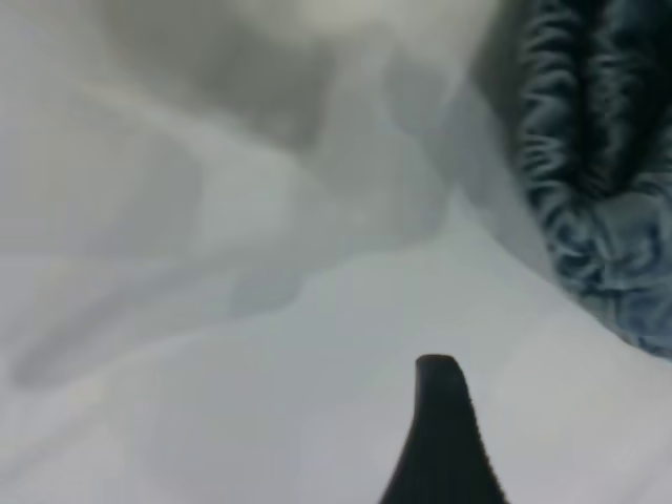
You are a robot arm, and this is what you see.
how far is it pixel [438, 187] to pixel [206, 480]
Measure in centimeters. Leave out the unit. 10.5
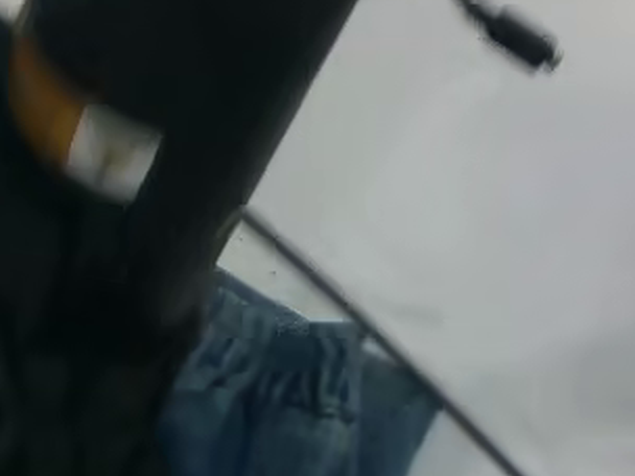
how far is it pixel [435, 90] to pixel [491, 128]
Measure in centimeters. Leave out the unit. 3.9
